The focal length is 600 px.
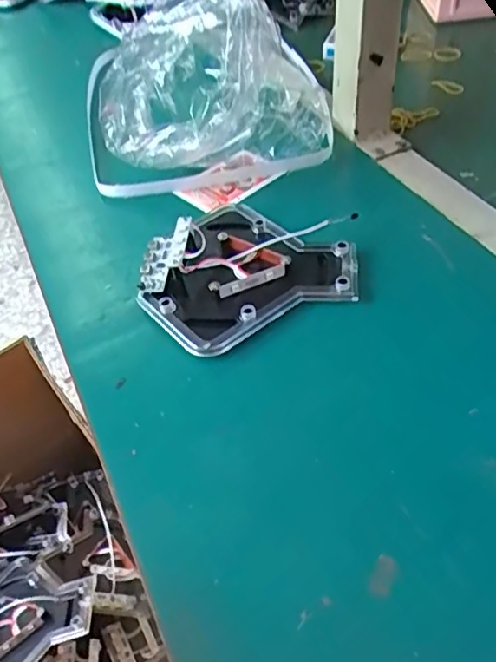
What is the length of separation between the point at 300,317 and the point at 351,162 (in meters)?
0.20

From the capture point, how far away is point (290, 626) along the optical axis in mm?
275

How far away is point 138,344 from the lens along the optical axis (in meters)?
0.40

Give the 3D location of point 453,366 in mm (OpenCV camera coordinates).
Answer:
(125, 22, 370)

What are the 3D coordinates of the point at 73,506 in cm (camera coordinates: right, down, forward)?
(-22.7, 22.8, 78.5)

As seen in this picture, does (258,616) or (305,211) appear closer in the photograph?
(258,616)

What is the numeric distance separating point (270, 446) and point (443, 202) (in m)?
0.26

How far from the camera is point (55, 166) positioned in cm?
58.9

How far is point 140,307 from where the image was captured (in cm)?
42.0

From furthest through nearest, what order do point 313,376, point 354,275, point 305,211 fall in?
1. point 305,211
2. point 354,275
3. point 313,376

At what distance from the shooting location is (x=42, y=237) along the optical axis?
480 mm

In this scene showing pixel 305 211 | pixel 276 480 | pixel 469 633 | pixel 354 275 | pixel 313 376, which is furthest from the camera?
pixel 305 211

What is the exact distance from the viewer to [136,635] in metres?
0.65

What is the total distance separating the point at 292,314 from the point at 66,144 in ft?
1.09

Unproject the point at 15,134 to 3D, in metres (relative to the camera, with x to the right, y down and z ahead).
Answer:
(-0.247, -0.208, 0.632)

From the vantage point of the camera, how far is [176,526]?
31.5 centimetres

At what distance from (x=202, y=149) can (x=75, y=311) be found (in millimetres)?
163

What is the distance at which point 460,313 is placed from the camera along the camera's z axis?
39.5cm

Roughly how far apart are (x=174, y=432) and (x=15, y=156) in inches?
15.35

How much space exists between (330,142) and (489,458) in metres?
0.34

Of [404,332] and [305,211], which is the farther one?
[305,211]

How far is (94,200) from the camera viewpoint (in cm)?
53.0

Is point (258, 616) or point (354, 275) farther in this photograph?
point (354, 275)
